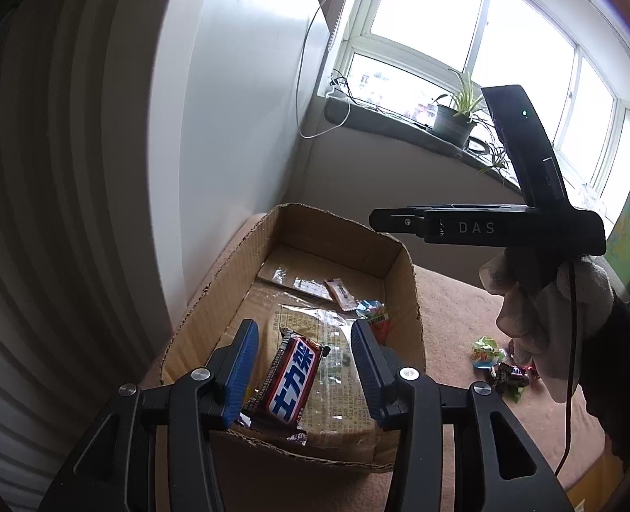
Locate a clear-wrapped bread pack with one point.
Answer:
(342, 399)

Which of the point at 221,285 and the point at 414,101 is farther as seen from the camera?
the point at 414,101

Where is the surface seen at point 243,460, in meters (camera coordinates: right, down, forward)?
(-0.049, 0.145, 0.133)

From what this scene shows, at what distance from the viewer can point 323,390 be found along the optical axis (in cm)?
15.8

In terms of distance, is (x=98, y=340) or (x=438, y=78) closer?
(x=98, y=340)

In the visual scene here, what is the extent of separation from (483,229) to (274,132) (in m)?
0.37

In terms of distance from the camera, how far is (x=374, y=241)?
0.32 m

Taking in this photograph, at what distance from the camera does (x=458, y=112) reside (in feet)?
1.97

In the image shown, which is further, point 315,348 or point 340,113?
point 340,113

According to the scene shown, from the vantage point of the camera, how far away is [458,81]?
1.06 meters

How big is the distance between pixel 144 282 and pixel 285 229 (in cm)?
20.0

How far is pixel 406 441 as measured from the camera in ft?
0.16

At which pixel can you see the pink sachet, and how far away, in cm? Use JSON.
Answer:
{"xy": [340, 292], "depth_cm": 28.4}

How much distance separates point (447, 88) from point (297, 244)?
4.805 feet

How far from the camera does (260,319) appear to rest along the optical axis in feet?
0.78

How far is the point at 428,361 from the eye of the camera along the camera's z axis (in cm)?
25.2

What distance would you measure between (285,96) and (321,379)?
1.361 ft

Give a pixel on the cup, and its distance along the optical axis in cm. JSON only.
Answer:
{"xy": [374, 316], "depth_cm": 25.3}

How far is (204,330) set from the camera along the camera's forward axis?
17.4cm

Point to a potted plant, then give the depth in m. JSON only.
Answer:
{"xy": [455, 116], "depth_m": 0.598}

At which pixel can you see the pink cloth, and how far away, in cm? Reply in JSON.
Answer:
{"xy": [476, 316], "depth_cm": 33.8}

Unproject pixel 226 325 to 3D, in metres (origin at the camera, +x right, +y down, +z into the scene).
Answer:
(-0.080, 0.063, 0.215)

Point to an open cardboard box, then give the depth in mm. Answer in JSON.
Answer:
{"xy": [405, 273], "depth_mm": 279}
